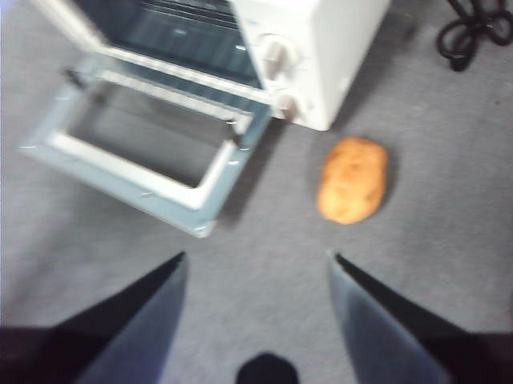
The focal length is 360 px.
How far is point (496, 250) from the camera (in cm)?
34.1
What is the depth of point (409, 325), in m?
0.083
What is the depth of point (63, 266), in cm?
43.9
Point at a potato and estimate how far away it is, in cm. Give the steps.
Location: (353, 183)
Endpoints: (345, 223), (362, 139)
Apparent size = √((362 − 345)² + (223 − 139)²) = 86 px
Real size ≈ 8.5 cm
Depth = focal length × real size / apparent size = 360 × 8.5 / 86 = 35.6 cm
